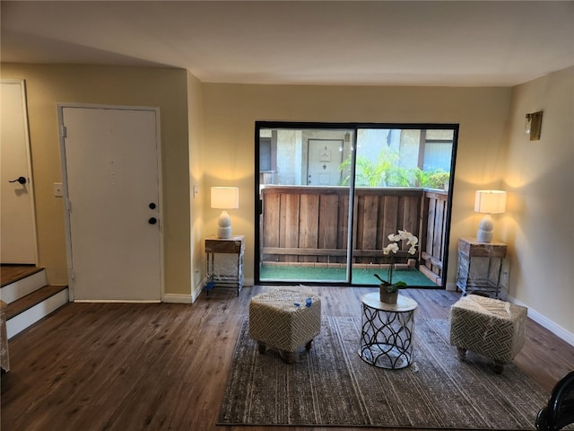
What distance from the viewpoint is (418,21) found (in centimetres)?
213

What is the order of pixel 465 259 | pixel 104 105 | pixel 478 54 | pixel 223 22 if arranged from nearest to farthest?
1. pixel 223 22
2. pixel 478 54
3. pixel 104 105
4. pixel 465 259

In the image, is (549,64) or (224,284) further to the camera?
(224,284)

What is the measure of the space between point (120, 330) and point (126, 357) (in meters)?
0.51

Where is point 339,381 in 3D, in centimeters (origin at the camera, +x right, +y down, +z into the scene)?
(37, 118, 231)

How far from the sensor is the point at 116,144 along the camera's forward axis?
337 centimetres

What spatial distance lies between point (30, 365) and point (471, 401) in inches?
123

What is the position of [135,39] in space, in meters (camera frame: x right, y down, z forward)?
(-1.18, -1.38, 2.54)

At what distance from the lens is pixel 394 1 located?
187 cm

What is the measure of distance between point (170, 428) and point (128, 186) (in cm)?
241

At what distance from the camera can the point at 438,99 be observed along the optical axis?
392 cm

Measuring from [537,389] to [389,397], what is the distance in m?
1.07

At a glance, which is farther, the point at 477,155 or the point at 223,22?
the point at 477,155

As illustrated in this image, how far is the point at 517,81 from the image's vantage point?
3582 millimetres

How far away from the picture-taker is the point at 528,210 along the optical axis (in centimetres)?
351

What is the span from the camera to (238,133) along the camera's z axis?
3990 mm

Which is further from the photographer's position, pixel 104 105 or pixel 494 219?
pixel 494 219

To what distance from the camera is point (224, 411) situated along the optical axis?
1997 mm

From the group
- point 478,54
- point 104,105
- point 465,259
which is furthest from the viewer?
point 465,259

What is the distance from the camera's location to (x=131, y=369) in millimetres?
2414

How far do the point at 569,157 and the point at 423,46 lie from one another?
1.78m

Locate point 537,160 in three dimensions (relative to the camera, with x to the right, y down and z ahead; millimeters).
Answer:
(2629, -578, 3398)

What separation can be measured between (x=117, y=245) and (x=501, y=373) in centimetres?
370
